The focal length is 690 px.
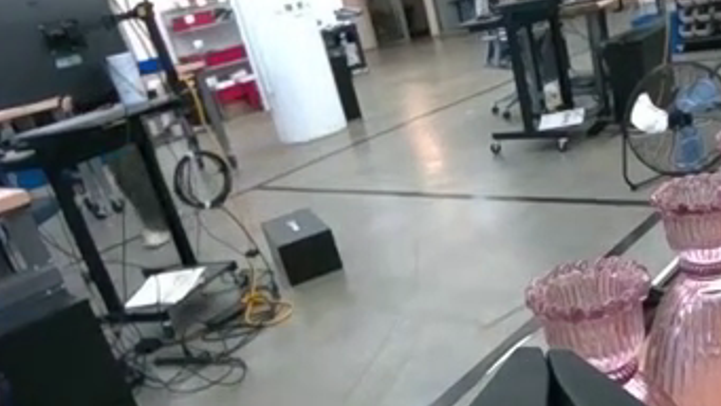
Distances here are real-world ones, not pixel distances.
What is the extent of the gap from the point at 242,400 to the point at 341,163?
9.442ft

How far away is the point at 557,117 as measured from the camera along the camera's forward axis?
12.822 feet

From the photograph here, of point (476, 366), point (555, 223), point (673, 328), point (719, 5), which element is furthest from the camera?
point (719, 5)

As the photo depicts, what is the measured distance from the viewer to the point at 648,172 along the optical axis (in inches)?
125.78

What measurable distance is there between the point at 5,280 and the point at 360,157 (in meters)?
2.879

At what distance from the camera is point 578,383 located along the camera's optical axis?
0.085m

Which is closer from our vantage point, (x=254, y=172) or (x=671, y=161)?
(x=671, y=161)

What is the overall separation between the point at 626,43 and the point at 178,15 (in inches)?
141.06

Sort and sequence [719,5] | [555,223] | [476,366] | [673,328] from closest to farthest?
[673,328] < [476,366] < [555,223] < [719,5]

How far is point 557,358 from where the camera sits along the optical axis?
9.6cm

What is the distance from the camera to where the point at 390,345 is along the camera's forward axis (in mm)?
2419

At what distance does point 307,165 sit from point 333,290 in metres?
2.348

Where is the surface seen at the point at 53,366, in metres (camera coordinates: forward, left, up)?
(2.303, 0.945, -0.520)

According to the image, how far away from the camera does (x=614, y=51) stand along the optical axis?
11.420 feet

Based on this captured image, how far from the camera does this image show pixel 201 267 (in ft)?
10.981

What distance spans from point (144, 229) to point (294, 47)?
2478 mm

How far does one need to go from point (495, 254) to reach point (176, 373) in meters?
1.344

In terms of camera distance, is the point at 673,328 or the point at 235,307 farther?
the point at 235,307

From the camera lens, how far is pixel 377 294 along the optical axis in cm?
283.6

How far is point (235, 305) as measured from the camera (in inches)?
122.21

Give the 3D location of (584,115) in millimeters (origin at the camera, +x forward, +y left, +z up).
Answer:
(3779, -1270, 502)

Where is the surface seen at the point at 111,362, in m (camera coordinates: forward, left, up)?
(2.414, 0.815, -0.536)
